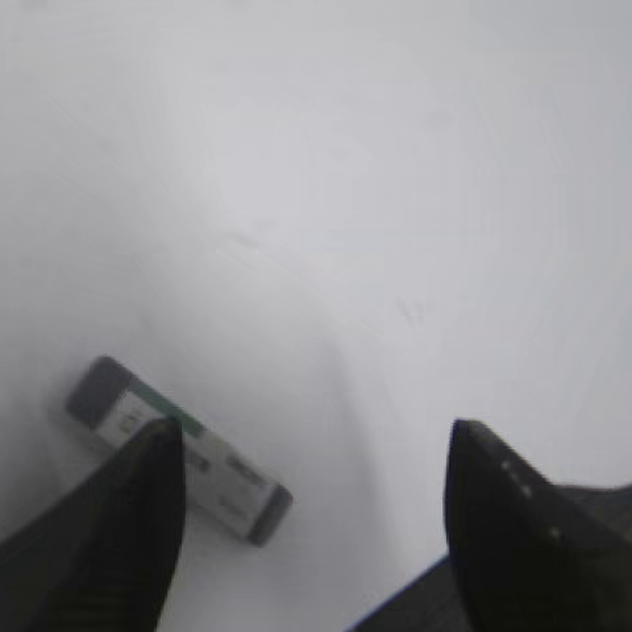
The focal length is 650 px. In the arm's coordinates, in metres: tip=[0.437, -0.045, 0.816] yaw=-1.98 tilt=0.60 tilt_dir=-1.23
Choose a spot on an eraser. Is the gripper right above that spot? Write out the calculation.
Eraser: pixel (224, 469)
Going straight down, the gripper lands at: (232, 441)
Error right in the picture: about -0.003 m
Error up in the picture: about -0.006 m
Picture right, in the arm's axes = (cos(yaw), sin(yaw)) = (cos(-1.98), sin(-1.98)) = (-0.398, -0.917)
Picture up, in the arm's axes = (-sin(yaw), cos(yaw)) = (0.917, -0.398)
Move = error right * picture right + error up * picture up = -0.003 * (-0.398, -0.917) + (-0.006) * (0.917, -0.398) = (-0.004, 0.005) m
Target = tip + move = (0.437, -0.045) + (-0.004, 0.005) = (0.433, -0.040) m
Length of the move = sqrt((-0.004)^2 + 0.005^2) = 0.006 m
Lined up (within 0.02 m)? 0.006 < 0.02, so yes
